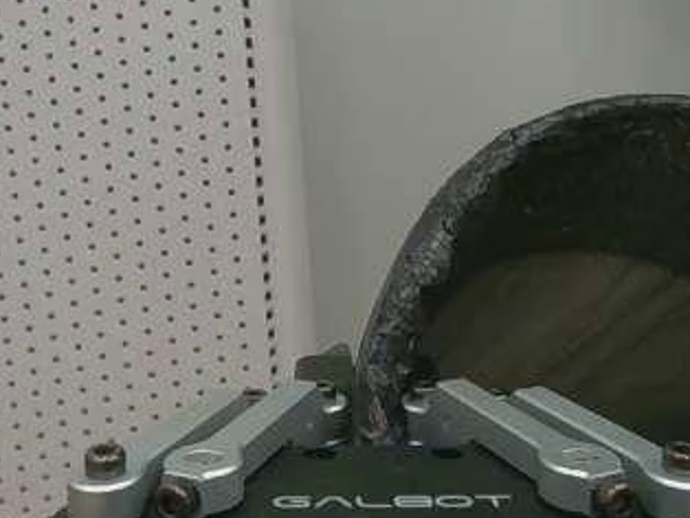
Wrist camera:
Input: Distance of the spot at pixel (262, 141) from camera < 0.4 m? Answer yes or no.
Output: No.
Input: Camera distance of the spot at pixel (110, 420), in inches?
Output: 24.9 in.
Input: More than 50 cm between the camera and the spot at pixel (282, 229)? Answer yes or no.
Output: Yes.
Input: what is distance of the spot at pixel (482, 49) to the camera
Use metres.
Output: 1.103 m.
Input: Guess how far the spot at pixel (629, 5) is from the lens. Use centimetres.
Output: 109.5 cm.
